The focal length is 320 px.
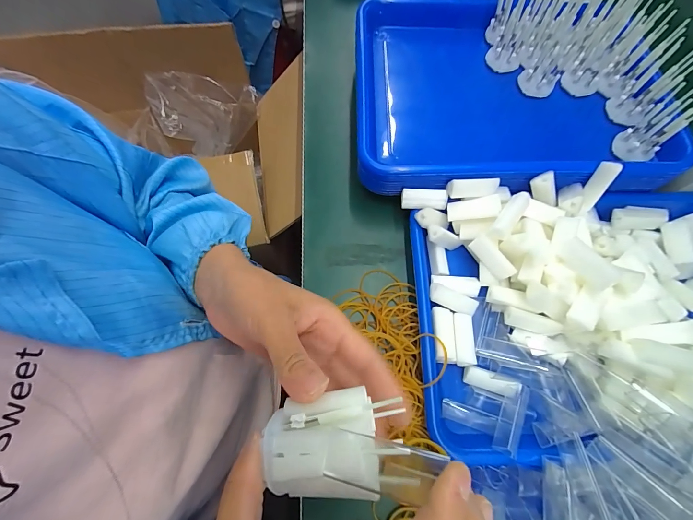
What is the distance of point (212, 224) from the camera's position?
10.23 inches

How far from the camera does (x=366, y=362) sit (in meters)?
0.203

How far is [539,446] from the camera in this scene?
259 mm

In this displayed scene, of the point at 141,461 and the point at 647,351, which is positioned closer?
the point at 141,461

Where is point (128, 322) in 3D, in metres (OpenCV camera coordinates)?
(-0.134, 0.039, 0.196)

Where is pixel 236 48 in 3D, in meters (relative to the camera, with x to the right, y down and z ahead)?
(-0.199, -0.381, 0.573)

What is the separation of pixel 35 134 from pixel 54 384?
0.149 meters

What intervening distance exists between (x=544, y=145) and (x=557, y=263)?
17.6 cm

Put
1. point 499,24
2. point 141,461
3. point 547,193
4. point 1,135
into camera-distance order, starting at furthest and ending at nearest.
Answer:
point 499,24 → point 547,193 → point 141,461 → point 1,135

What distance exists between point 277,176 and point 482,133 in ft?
1.701

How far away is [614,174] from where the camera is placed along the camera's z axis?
29.5 centimetres

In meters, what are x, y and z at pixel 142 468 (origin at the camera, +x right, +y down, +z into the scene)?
(-0.130, 0.132, 0.202)

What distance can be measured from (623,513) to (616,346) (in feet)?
0.376

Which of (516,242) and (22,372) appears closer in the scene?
(22,372)

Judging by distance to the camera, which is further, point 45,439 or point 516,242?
point 516,242

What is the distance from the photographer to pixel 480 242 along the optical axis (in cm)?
30.2

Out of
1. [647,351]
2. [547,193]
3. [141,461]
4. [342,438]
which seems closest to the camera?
[342,438]

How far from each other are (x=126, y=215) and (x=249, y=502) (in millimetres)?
229

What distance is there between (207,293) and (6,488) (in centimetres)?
12.9

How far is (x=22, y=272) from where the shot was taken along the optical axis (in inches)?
5.99

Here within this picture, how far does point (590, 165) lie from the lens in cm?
30.5

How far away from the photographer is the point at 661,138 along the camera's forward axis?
1.021ft

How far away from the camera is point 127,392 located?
19.6 cm
